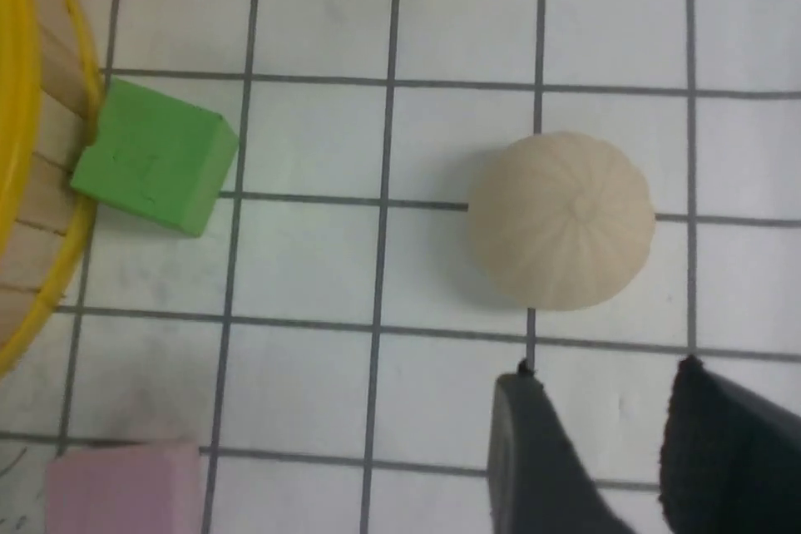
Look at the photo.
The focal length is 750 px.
Prompt: If you scatter-plot the objects' pixel coordinates on matplotlib's default y-up axes without inverting them, which of the pink cube at (121, 491) or the green cube at (154, 165) is plotted lower?
Response: The green cube.

Prompt: Compared with the right side of the image, does the left side show less or more of the green cube at (154, 165)?
Response: More.

Prompt: If the green cube at (154, 165) were knocked straight sideways toward the closer of the photo's left and right edges, which edge would it head for, right or left?
Response: Left.

